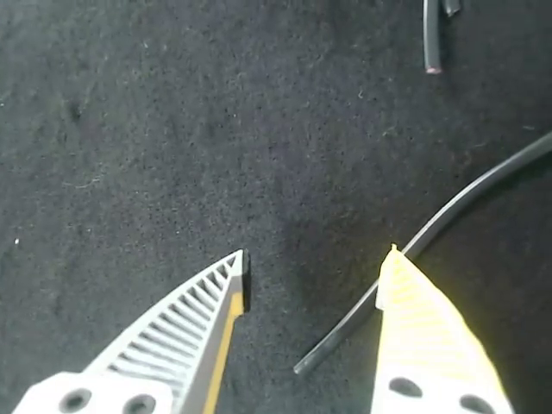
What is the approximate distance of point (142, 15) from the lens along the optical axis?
0.514ft

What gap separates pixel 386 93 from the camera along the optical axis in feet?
0.424

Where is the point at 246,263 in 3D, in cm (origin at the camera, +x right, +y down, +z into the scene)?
(-0.6, 1.9, 11.9)

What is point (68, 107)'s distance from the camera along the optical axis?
0.546 feet

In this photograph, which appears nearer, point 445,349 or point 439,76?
point 445,349

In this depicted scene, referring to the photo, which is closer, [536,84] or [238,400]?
[536,84]

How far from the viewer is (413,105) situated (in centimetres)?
12.7

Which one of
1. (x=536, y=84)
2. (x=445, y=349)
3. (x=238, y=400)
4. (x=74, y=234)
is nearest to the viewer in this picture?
(x=445, y=349)

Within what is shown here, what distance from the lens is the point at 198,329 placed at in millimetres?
94

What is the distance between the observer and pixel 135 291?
0.156 m

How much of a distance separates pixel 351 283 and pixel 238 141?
0.064 m

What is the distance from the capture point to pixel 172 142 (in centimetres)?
15.2

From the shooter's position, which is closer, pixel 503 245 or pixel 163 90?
pixel 503 245

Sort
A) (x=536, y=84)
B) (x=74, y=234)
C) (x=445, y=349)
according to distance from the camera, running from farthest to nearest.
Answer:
(x=74, y=234) > (x=536, y=84) > (x=445, y=349)

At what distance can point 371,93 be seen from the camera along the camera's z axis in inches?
5.14

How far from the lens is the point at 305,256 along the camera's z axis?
13.6 centimetres

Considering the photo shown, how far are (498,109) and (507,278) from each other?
0.051 m

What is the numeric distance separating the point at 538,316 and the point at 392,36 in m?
0.097

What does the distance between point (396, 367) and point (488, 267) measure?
0.191 ft

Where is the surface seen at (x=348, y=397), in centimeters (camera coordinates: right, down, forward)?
(2.7, 6.5, 13.1)

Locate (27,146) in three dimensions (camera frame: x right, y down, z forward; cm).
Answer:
(-10.6, -2.5, 17.3)

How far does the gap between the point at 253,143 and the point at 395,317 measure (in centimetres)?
7.7

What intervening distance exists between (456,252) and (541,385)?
0.148 ft
